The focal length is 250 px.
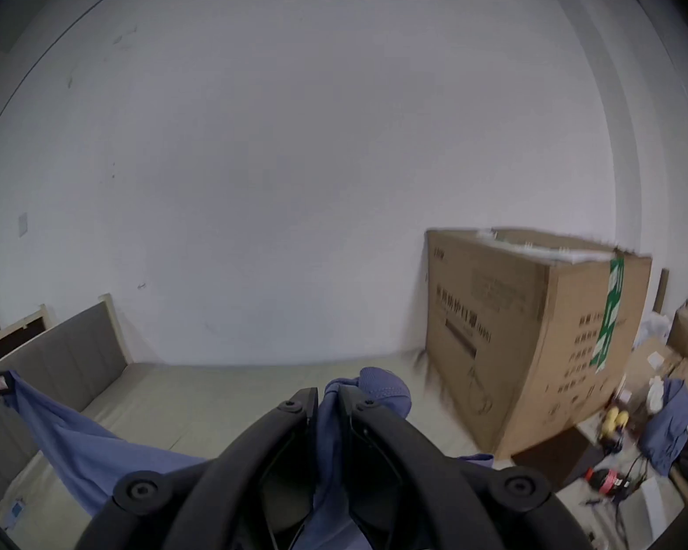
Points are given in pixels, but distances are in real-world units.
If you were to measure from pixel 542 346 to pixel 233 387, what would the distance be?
975 millimetres

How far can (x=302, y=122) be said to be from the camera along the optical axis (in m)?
0.80

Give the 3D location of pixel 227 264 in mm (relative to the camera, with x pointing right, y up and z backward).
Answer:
(-459, 45, -912)

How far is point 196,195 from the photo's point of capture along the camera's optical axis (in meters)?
0.84

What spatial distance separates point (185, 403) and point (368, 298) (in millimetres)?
820

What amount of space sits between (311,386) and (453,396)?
503mm

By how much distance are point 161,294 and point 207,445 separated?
0.71 meters

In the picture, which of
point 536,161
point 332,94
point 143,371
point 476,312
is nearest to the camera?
point 476,312

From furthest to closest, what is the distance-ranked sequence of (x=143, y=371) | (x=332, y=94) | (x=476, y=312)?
(x=143, y=371) → (x=332, y=94) → (x=476, y=312)

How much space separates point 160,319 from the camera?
0.95 meters

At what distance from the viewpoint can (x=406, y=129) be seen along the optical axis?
2.676 feet

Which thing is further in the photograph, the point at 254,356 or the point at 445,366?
the point at 254,356

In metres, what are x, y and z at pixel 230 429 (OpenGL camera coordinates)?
(-0.347, -0.478, -0.621)

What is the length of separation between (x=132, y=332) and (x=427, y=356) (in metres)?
1.44

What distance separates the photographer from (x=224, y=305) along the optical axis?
950 millimetres

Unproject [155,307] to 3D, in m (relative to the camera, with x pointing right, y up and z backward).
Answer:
(-0.877, -0.145, -0.937)

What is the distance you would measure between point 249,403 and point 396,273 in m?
0.73

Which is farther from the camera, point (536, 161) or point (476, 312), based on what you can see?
point (536, 161)

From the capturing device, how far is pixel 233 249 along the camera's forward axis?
2.956 feet

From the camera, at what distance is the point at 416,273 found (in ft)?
3.15

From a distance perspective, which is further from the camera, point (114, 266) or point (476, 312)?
point (114, 266)

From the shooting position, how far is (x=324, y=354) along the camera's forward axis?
1.02m

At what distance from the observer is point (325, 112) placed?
2.593 ft
